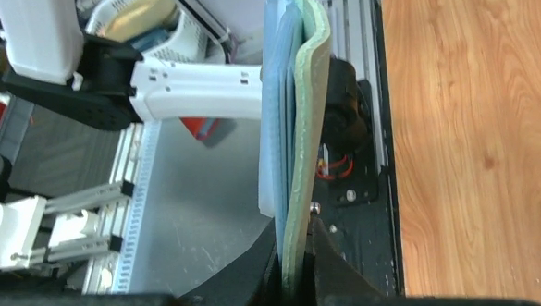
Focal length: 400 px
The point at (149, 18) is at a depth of 87.9 centimetres.
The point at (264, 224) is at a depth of 59.2 centimetres.
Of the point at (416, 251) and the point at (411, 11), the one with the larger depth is the point at (411, 11).
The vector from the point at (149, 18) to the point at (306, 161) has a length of 87.9 centimetres.
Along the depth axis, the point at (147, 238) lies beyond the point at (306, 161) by 63.5 centimetres.
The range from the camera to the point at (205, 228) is 65.4 centimetres.
